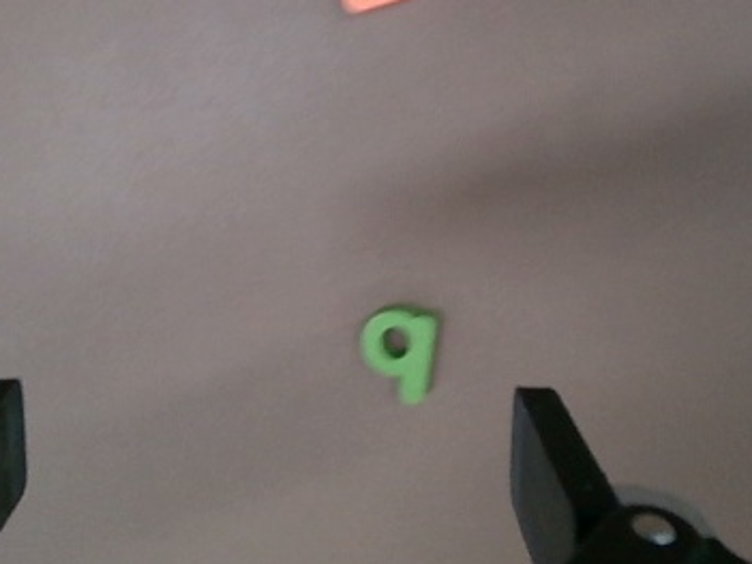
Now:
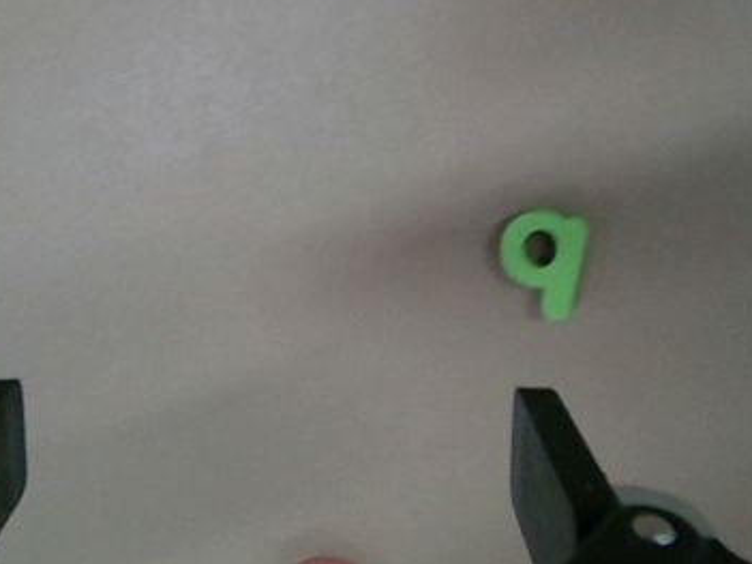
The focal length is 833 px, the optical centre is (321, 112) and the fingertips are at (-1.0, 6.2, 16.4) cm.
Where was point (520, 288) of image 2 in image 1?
[380, 376]
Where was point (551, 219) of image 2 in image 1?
[404, 317]
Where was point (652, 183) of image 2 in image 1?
[489, 284]
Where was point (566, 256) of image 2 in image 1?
[418, 349]
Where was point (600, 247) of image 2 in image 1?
[447, 341]
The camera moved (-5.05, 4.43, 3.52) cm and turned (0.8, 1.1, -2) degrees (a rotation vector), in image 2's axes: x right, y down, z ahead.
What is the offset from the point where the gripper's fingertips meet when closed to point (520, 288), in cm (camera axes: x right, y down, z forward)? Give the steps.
Same point in image 1: (380, 376)
Lens distortion: small
Corrected for the turn = (380, 376) rotated by (-0.8, -1.1, 2) degrees = (355, 390)
Parallax in x = 355 - 520 = -165 px
Pixels from centre = 355 - 321 = 34 px
Depth = (focal length × move right - pixels from centre × move ahead) / parallax = (833 × (-5.05) - 34 × 3.52) / (-165) = (-4206.65 - 119.68) / (-165) = -4326.33 / (-165) = 26.2 cm
Right of the camera = (x - centre x) × depth / focal length = (520 - 321) × 26.2 / 833 = 6.3 cm
Down from the camera = (y - centre y) × depth / focal length = (288 - 112) × 26.2 / 833 = 5.5 cm
Offset = (right, down, depth) - fingertips = (6.3, 5.5, 26.2) - (-1.0, 6.2, 16.4) = (7.3, -0.7, 9.8) cm
Is that point where the fingertips would close? no
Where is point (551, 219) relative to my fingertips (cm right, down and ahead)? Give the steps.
Same point in image 1: (404, 317)
Lens distortion: small
Corrected for the turn = (404, 317) rotated by (-0.8, -1.1, 2) degrees = (381, 332)
Parallax in x = 381 - 551 = -170 px
Pixels from centre = 381 - 321 = 60 px
Depth = (focal length × move right - pixels from centre × move ahead) / parallax = (833 × (-5.05) - 60 × 3.52) / (-170) = (-4206.65 - 211.2) / (-170) = -4417.85 / (-170) = 26.0 cm
Right of the camera = (x - centre x) × depth / focal length = (551 - 321) × 26.0 / 833 = 7.2 cm
Down from the camera = (y - centre y) × depth / focal length = (219 - 112) × 26.0 / 833 = 3.3 cm
Offset = (right, down, depth) - fingertips = (7.2, 3.3, 26.0) - (-1.0, 6.2, 16.4) = (8.2, -2.9, 9.6) cm
Is that point where the fingertips would close? no
